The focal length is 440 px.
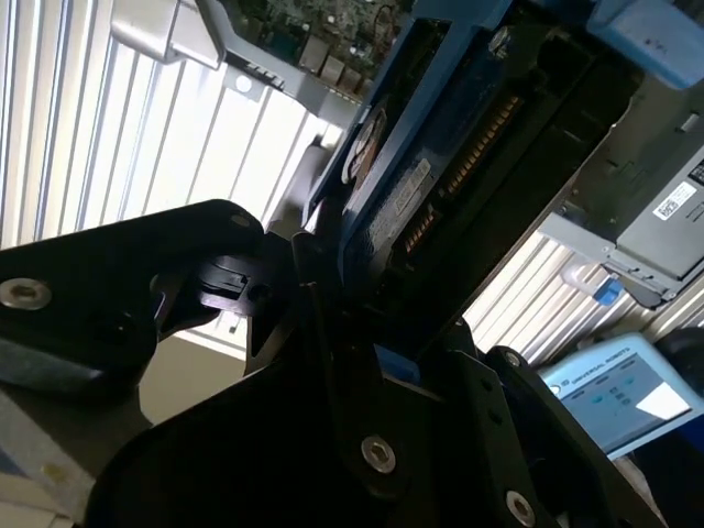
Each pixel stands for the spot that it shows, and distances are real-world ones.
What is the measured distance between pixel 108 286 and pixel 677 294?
1.239 feet

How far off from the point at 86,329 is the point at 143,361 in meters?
0.010

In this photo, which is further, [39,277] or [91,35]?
[91,35]

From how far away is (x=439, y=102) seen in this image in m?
0.107

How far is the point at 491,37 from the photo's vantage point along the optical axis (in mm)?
96

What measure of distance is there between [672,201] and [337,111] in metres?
0.230

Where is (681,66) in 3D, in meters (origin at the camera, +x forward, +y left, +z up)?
(0.075, -0.058, 0.034)

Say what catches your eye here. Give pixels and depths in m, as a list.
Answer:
- disk (424, 183): 0.101 m

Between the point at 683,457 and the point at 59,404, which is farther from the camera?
the point at 683,457

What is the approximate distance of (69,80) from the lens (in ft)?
1.325

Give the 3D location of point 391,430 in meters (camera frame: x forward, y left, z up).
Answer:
(0.072, -0.007, -0.028)

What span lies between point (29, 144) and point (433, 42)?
466mm

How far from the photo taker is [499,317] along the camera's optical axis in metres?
0.540

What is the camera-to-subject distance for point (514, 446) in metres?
0.082

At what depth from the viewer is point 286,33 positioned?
0.369 m

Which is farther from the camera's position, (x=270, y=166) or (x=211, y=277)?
(x=270, y=166)

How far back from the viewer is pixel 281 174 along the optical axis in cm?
44.9

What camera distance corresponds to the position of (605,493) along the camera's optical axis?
8.3 centimetres
